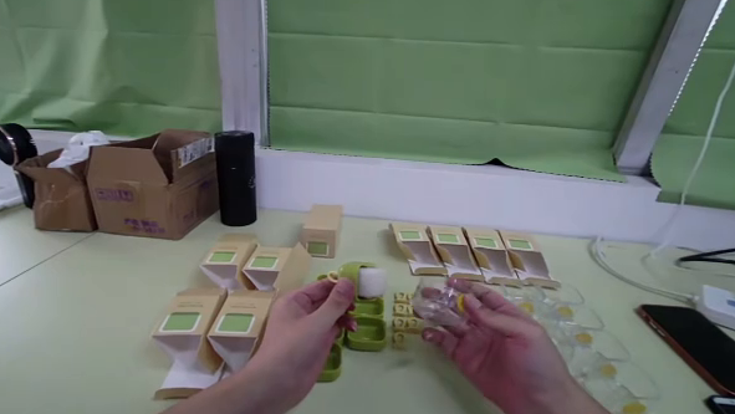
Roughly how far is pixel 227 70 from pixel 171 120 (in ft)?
0.70

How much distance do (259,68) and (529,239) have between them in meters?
0.63

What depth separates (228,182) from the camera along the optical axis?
2.204 ft

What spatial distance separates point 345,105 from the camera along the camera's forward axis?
2.708 feet

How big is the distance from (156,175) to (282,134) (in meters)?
0.31

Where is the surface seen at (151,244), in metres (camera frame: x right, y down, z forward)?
(-0.359, 0.078, 0.657)

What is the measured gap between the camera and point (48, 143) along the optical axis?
77.5 centimetres

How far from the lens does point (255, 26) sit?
2.153 feet

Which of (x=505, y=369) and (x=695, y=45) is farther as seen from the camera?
(x=695, y=45)

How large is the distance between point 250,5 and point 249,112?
0.25 metres

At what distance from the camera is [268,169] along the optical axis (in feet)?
2.54

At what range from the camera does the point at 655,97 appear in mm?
707

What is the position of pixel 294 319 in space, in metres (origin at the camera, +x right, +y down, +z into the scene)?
(-0.065, 0.125, 0.363)

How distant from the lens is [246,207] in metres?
0.72

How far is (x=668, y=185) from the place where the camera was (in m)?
0.73

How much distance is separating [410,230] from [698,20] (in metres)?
0.64

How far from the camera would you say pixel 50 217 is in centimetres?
65.9

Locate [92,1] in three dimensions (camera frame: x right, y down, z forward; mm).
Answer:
(-523, -515, 658)

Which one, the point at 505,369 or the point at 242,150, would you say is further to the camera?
the point at 242,150

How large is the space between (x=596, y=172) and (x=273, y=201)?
0.62m
